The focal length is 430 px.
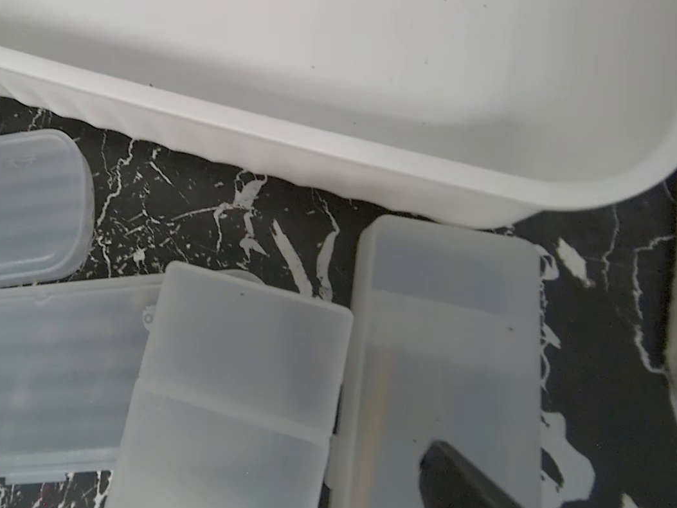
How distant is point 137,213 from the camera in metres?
0.206

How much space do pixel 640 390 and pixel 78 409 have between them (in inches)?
9.50

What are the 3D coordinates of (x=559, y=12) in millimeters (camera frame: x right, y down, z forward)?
(104, -113, 249)

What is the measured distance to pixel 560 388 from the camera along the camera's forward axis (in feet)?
0.746

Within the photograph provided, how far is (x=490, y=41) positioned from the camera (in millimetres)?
255

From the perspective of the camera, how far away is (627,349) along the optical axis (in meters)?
0.237

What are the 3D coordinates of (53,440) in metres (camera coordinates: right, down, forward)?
(-0.123, 0.078, 0.169)

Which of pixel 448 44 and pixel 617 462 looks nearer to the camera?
pixel 617 462

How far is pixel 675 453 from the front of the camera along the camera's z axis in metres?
0.228

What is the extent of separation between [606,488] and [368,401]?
0.101m

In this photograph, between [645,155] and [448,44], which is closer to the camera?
[645,155]

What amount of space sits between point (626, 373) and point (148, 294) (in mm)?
210

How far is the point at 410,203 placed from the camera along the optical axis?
0.678 feet

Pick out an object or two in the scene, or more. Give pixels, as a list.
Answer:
- frosted case [232, 429]

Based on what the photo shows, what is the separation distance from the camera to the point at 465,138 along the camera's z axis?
0.790 ft

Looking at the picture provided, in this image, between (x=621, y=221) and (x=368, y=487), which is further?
(x=621, y=221)

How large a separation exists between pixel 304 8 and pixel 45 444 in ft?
0.812

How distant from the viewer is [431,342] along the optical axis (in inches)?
7.81
